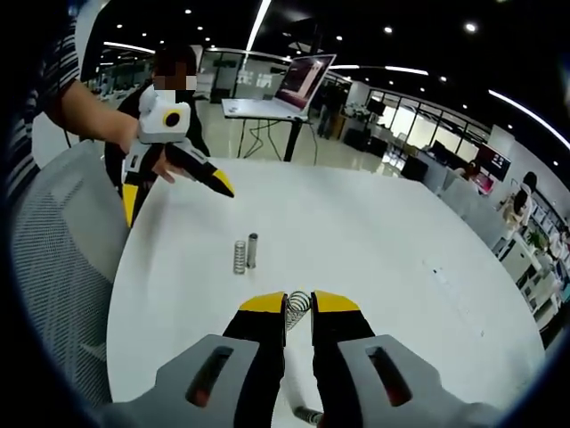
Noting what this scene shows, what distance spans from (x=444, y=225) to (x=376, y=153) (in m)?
4.796

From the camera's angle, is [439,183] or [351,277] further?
[439,183]

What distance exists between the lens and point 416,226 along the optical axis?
0.472m

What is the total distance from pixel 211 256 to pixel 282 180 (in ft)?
0.980

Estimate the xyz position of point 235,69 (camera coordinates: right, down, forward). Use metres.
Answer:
(-1.552, -3.840, 3.892)

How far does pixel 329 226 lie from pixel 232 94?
5.240 metres

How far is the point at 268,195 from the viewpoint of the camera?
418 mm

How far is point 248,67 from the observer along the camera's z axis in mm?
3941

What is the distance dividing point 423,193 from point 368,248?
69.5 centimetres

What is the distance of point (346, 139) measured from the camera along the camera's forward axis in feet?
15.362

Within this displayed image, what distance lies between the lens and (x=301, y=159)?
3076 mm

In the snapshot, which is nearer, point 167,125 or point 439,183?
point 167,125

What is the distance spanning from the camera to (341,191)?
528 millimetres

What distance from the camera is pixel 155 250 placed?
0.224 m

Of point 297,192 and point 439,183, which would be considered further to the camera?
point 439,183

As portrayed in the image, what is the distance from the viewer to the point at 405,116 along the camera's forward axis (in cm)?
442.6

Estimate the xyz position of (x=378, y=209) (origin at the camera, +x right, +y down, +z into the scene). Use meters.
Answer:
(0.243, -0.004, 0.499)

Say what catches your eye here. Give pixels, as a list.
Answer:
- spring (300, 310)
